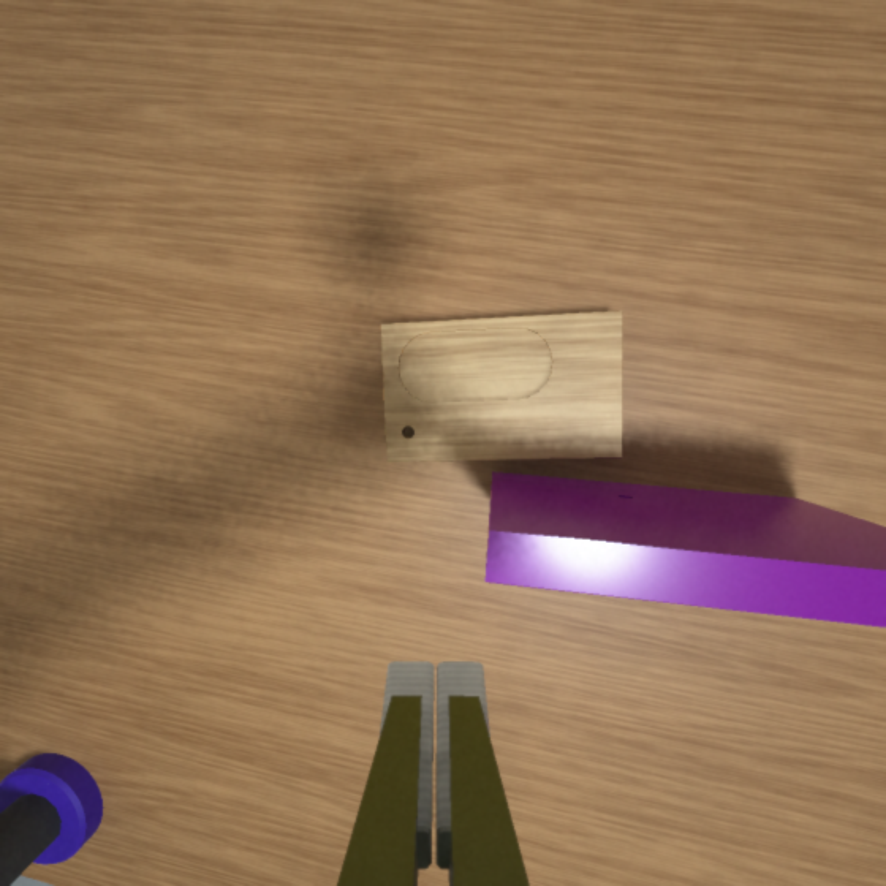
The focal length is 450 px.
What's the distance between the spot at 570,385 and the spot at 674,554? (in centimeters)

~14.8 cm

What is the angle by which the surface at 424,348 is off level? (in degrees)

~0°

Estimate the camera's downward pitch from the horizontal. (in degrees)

~81°

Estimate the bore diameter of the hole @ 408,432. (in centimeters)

~0.9 cm

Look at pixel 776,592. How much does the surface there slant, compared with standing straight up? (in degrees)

~90°

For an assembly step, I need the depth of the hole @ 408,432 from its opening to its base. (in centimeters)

~1.2 cm

